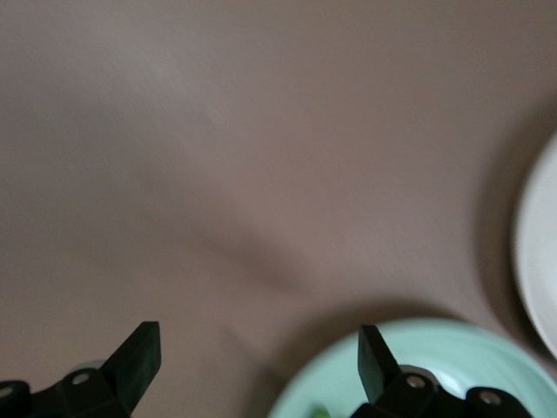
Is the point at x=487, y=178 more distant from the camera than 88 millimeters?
yep

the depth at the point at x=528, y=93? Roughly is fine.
Approximately 216 millimeters.

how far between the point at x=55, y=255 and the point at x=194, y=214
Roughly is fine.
Roughly 91 millimeters in a straight line.

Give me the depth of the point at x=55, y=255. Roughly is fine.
Approximately 210 millimeters.

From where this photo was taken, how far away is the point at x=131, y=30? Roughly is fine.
Around 206 millimeters.

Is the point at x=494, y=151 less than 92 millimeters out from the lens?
nope

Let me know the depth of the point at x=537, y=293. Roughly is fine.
Roughly 210 millimeters from the viewpoint.

